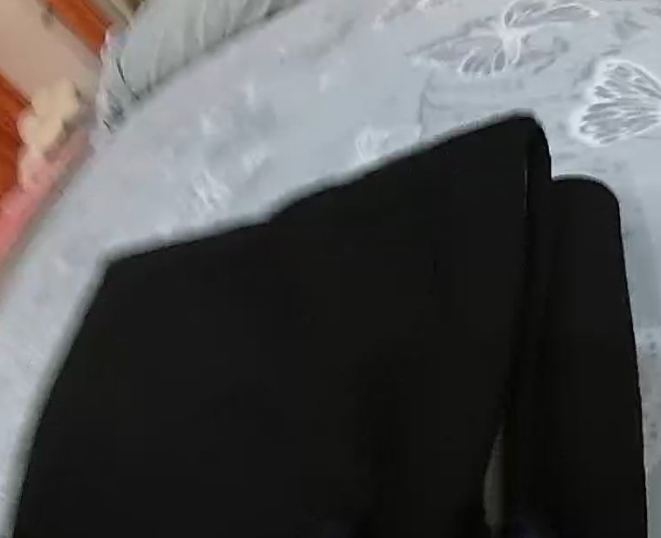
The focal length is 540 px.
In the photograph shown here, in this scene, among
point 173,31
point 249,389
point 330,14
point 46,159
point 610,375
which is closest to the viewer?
point 610,375

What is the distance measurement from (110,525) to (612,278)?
0.688 feet

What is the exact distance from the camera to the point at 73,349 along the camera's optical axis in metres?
0.299

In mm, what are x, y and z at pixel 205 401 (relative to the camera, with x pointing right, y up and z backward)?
(-49, -48, -199)

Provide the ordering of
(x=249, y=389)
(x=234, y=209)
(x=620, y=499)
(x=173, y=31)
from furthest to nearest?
(x=173, y=31), (x=234, y=209), (x=249, y=389), (x=620, y=499)

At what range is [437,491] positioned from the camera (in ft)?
0.397

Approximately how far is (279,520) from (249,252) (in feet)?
0.447

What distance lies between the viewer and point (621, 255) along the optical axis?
0.542ft

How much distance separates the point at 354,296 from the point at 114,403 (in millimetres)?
133

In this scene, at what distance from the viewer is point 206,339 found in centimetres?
22.5

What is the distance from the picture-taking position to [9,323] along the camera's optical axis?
0.747 metres

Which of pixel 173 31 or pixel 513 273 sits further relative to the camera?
pixel 173 31

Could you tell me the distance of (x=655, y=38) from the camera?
0.874ft

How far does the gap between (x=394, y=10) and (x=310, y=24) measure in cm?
21.2

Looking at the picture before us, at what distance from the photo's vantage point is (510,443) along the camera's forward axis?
0.411 ft

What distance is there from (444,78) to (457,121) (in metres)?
0.068

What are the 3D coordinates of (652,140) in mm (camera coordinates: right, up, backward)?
(141, 67, -212)

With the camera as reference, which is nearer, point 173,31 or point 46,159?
point 173,31

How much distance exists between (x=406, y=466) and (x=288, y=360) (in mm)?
67

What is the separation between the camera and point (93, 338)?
0.291 metres

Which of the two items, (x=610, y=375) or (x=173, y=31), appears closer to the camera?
(x=610, y=375)

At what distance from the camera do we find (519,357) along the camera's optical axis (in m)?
0.137

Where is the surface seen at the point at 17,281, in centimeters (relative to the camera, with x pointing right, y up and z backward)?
(-58.2, 1.1, -89.1)
